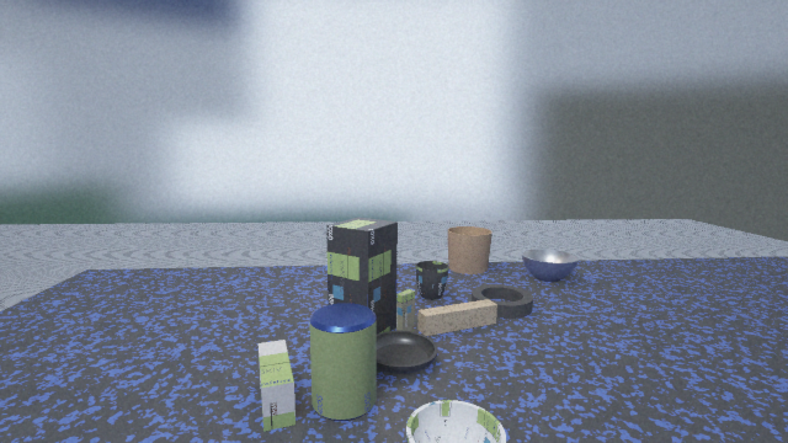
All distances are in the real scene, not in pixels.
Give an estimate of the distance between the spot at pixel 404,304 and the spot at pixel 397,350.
0.071 m
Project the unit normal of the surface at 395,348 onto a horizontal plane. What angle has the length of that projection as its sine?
2°
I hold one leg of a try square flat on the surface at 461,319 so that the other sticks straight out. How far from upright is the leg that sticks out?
90°
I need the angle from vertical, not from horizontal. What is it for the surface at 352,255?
0°
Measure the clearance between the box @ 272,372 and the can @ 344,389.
0.021 m
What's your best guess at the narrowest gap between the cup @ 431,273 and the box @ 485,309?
0.097 m
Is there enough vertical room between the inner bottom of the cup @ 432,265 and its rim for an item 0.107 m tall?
no
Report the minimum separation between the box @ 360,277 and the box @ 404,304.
0.014 m
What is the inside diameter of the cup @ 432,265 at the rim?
0.061 m
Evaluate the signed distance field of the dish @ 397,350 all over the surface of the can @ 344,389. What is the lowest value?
0.030 m
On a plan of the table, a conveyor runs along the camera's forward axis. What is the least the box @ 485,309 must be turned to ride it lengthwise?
68°
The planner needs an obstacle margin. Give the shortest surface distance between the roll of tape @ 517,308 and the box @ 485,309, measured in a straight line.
0.010 m
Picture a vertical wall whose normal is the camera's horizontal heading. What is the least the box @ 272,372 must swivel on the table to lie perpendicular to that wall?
20°
